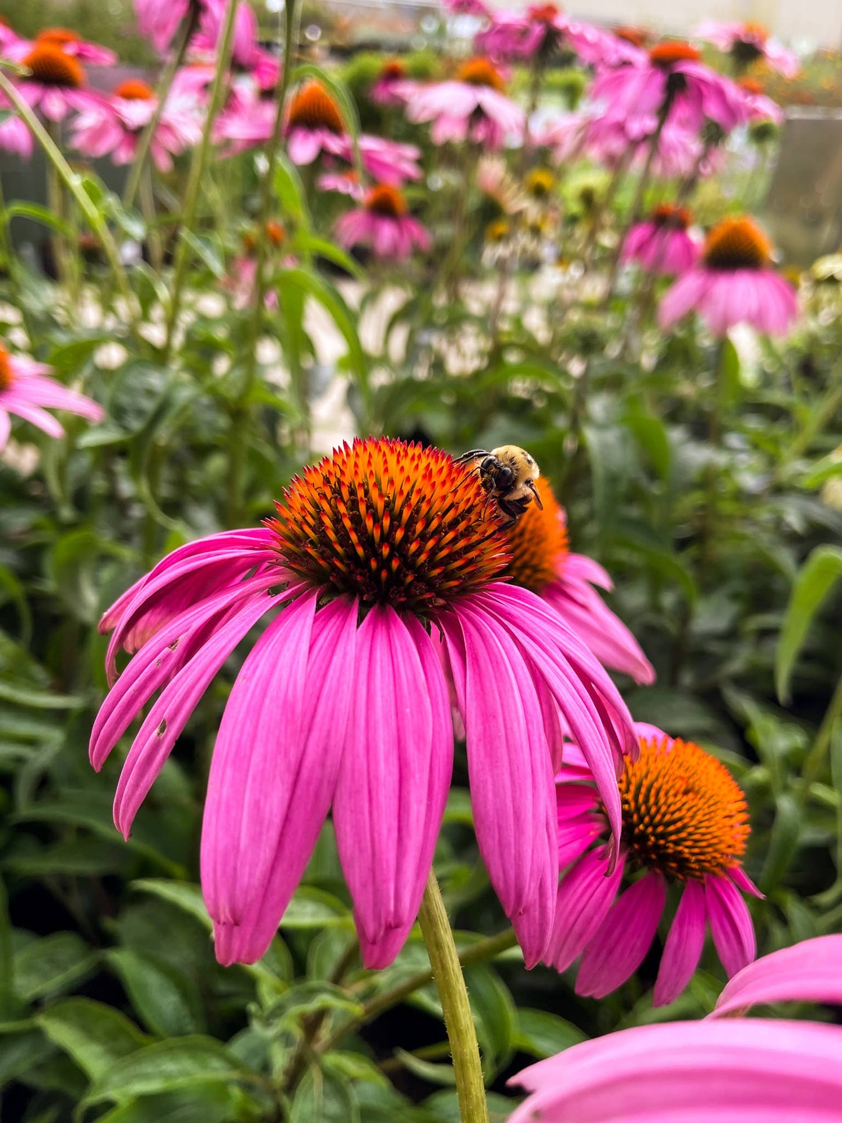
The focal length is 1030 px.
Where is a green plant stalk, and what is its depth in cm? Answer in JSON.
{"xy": [158, 108], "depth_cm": 30.8}
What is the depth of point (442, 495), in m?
0.171
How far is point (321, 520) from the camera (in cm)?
16.3
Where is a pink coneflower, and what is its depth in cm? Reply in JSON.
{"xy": [360, 697], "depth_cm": 13.5}
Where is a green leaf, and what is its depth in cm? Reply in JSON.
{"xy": [168, 1069], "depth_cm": 20.5}
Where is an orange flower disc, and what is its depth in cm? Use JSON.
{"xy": [391, 527], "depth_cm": 16.4}
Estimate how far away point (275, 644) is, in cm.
14.2
